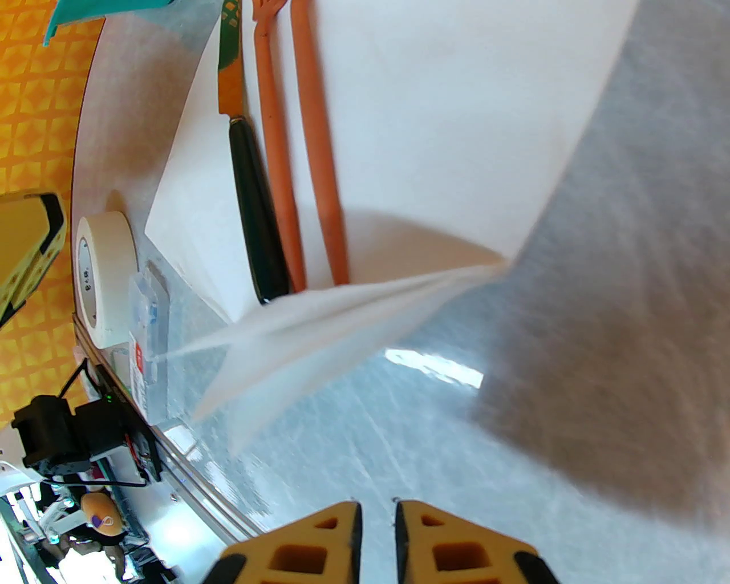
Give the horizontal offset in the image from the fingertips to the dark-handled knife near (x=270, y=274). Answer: Left 4.0 cm.
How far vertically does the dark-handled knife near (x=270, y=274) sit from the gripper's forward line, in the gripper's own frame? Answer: Up 3.3 cm.
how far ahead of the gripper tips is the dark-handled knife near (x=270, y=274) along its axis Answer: 7.4 cm.
